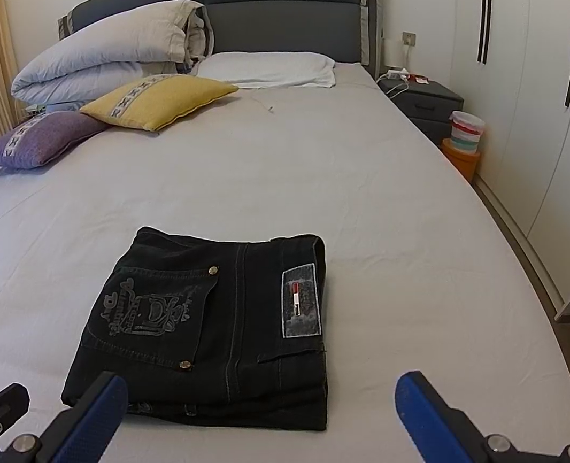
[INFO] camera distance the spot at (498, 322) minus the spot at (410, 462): 13 centimeters
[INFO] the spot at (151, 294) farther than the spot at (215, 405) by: 10 centimeters
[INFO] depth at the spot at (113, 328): 34 centimeters
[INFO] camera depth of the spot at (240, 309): 37 centimeters
